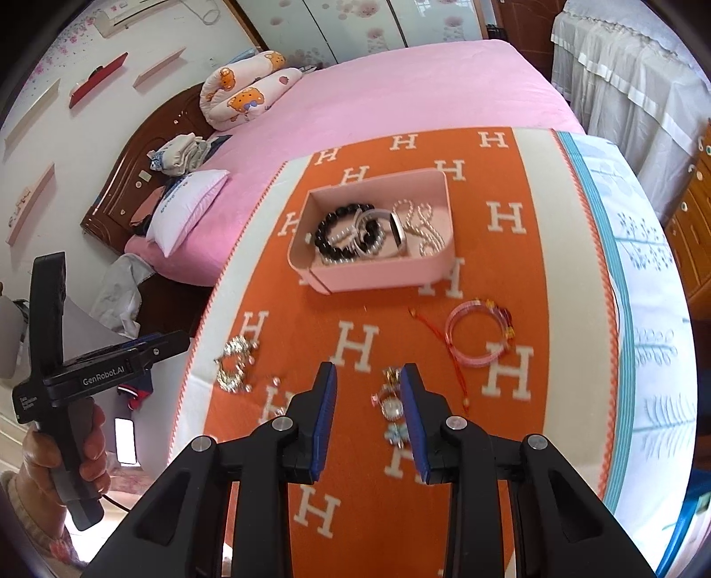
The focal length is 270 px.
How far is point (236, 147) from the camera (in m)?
1.12
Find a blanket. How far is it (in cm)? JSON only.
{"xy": [525, 276], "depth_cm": 23.9}
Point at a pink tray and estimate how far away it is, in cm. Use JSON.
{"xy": [382, 276], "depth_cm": 26.8}
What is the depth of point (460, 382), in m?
0.22
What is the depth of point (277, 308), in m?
0.33
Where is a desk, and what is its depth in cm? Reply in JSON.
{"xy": [551, 249], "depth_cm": 23.8}
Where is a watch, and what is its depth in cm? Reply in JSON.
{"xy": [398, 231], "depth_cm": 28.5}
